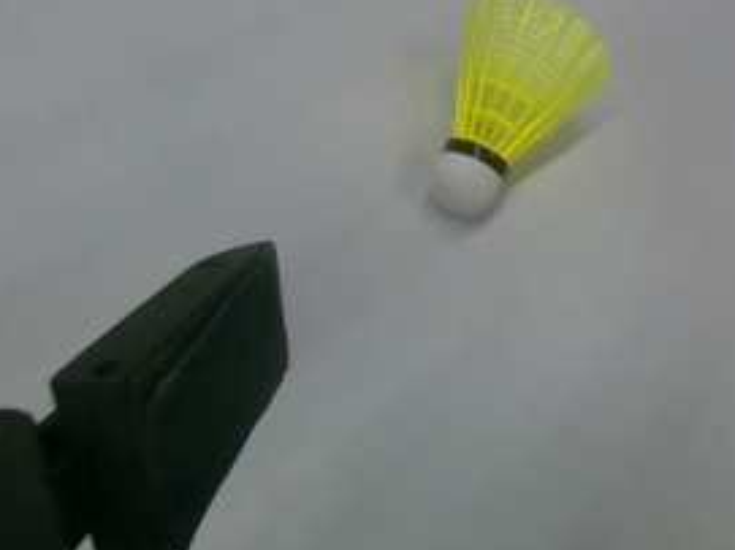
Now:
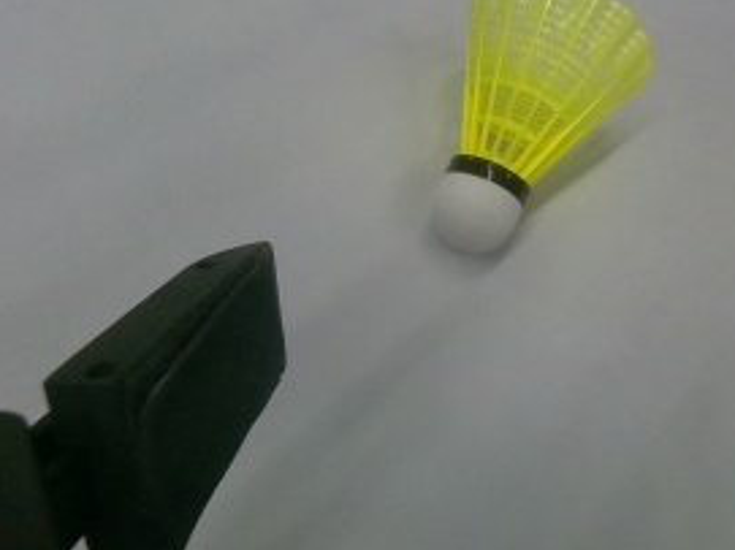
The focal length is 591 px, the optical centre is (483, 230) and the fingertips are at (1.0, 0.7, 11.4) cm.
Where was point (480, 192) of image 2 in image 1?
[469, 169]
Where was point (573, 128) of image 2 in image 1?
[543, 120]
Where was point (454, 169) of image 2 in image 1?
[448, 149]
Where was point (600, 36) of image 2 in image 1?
[565, 47]
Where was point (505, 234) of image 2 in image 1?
[489, 203]
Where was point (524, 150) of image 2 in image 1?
[504, 136]
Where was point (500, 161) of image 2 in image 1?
[485, 144]
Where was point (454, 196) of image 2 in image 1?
[448, 171]
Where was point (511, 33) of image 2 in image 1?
[495, 43]
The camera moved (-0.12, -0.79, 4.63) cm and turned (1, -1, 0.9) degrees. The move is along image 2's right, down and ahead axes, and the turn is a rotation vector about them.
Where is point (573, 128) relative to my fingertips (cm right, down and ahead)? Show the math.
In image 1: (543, 120)
Lens distortion: small
Corrected for the turn = (543, 120) rotated by (-1, 1, -0.9) degrees = (552, 129)
Shift in x = 552 - 573 = -21 px
Pixels from centre = 552 - 483 = 69 px
Depth = (focal length · move right - pixels from centre · move ahead) / shift = (591 · (-0.12) - 69 · 4.63) / (-21) = (-70.92 - 319.47) / (-21) = -390.39 / (-21) = 18.6 cm
Right of the camera = (x - centre x) · depth / focal length = (573 - 483) · 18.6 / 591 = 2.8 cm
Down from the camera = (y - centre y) · depth / focal length = (128 - 230) · 18.6 / 591 = -3.2 cm
Offset = (right, down, depth) - fingertips = (2.8, -3.2, 18.6) - (1.0, 0.7, 11.4) = (1.8, -3.9, 7.2) cm
Would the fingertips close on that exact spot? no
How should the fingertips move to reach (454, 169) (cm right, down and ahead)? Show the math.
In image 1: (448, 149)
Lens distortion: small
Corrected for the turn = (448, 149) rotated by (-1, 1, -0.9) degrees = (457, 160)
Shift in y = 160 - 169 = -9 px, too small to triangulate
Depth by eye ≈ 17.2 cm
Right of the camera = (x - centre x) · depth / focal length = (454 - 483) · 17.2 / 591 = -0.8 cm
Down from the camera = (y - centre y) · depth / focal length = (169 - 230) · 17.2 / 591 = -1.8 cm
Offset = (right, down, depth) - fingertips = (-0.8, -1.8, 17.2) - (1.0, 0.7, 11.4) = (-1.8, -2.5, 5.8) cm
Would the fingertips close on that exact spot? no
